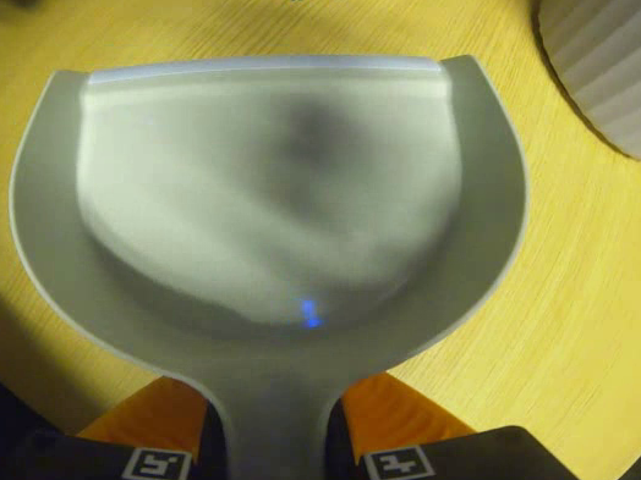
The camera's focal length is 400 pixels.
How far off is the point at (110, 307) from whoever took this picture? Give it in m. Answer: 0.133
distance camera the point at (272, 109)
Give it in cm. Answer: 16.7
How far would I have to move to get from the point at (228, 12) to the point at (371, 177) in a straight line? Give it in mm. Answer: 165
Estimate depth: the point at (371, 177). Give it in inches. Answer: 6.7
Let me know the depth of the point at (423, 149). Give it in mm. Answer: 172
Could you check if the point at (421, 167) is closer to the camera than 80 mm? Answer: no
